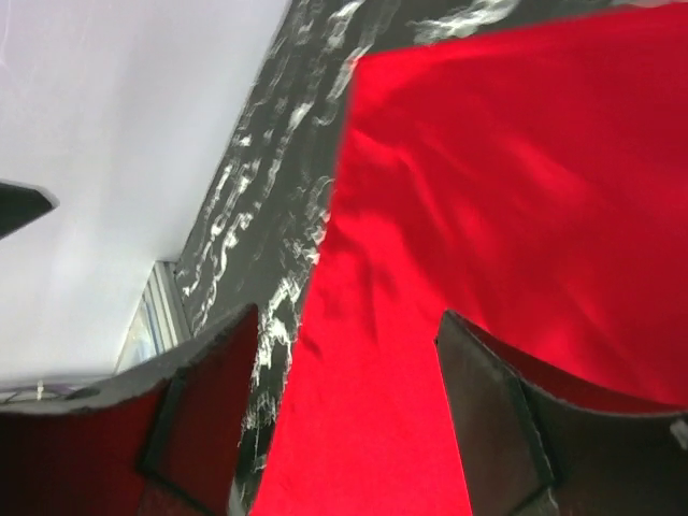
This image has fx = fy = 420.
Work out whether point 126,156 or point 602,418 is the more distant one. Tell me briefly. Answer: That would be point 126,156.
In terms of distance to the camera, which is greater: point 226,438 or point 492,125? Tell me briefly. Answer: It would be point 492,125.
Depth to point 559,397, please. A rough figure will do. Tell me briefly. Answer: 0.07 meters or so.
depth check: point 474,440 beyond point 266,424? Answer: No.
